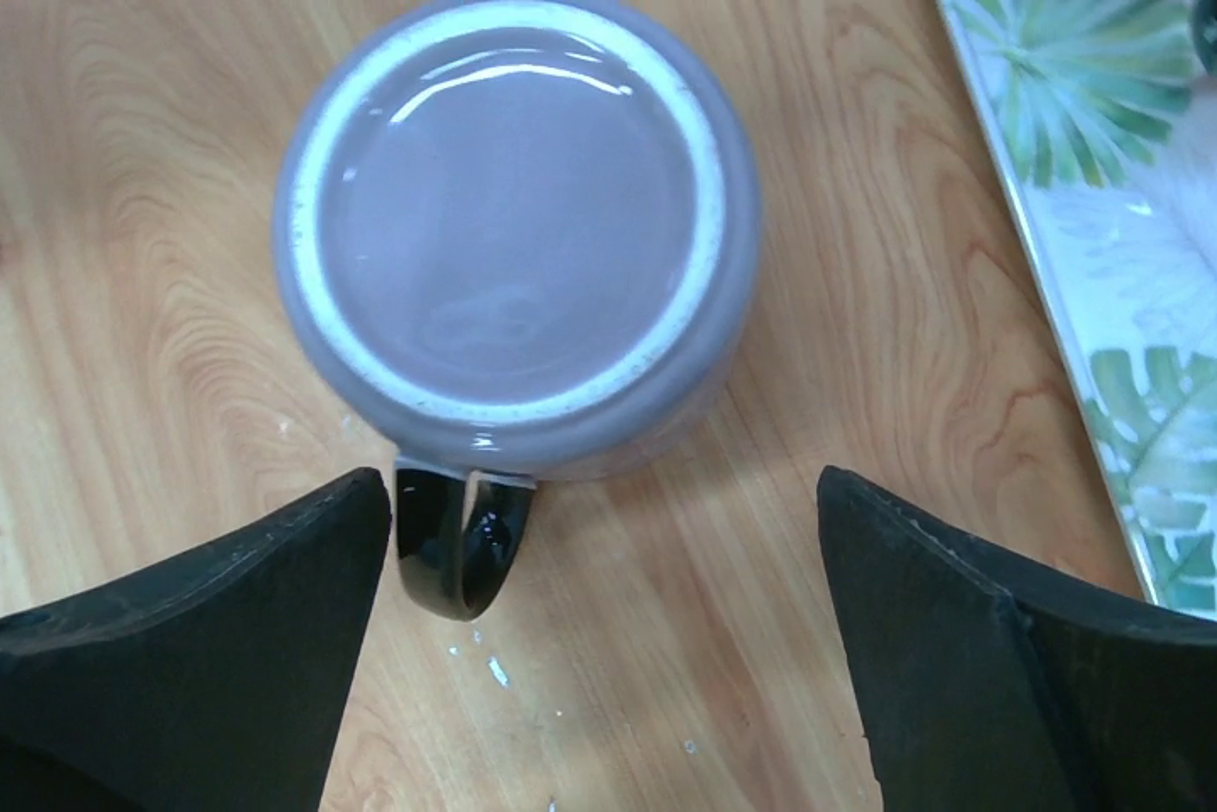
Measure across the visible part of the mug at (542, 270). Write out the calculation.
True size ≈ 7.7 cm
Edges: (317, 369), (757, 176)
Size in the image = √((757 - 317)² + (369 - 176)²) = 480 px
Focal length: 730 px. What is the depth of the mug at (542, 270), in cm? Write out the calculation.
Distance from the camera = focal length · true size / size in the image = 730 · 7.7 / 480 = 11.7 cm
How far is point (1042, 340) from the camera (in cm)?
18.9
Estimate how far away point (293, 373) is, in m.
0.206
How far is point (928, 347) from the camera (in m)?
0.191
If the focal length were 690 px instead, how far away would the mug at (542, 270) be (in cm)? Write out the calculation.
Distance from the camera = focal length · true size / size in the image = 690 · 7.7 / 480 = 11.1 cm
